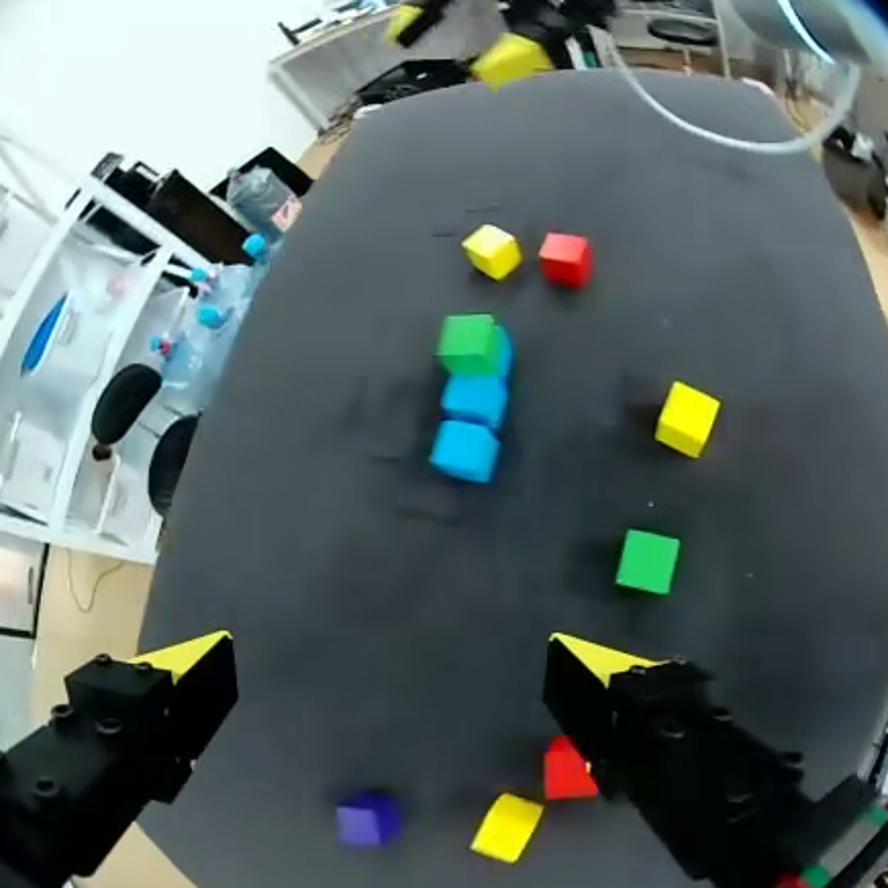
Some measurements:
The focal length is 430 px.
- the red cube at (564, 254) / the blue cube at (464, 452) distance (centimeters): 17
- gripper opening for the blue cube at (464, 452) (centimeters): 4
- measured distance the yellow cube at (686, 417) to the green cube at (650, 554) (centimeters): 8
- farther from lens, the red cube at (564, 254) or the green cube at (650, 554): red cube
